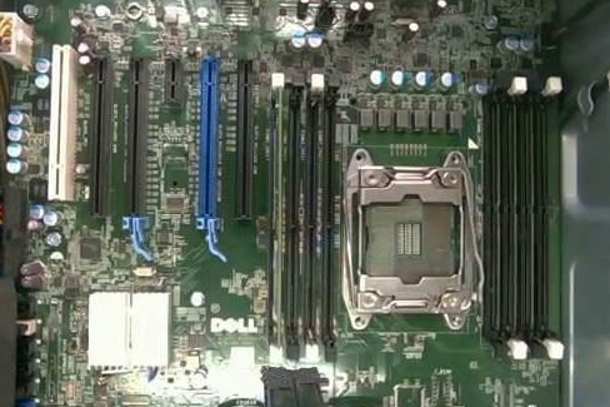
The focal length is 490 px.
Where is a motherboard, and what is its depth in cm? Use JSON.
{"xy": [291, 175], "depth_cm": 28.9}
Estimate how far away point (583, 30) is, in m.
0.275
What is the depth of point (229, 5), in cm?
29.4
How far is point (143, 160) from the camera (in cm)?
28.5
